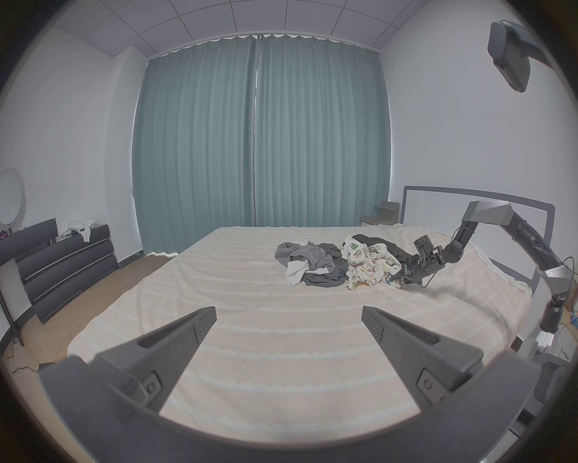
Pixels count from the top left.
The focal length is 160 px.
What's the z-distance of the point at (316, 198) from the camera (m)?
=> 1.71 m
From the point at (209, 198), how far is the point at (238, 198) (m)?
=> 0.34 m
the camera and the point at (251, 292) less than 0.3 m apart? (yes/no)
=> No
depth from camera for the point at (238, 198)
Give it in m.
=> 1.64 m
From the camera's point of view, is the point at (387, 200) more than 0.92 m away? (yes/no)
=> Yes
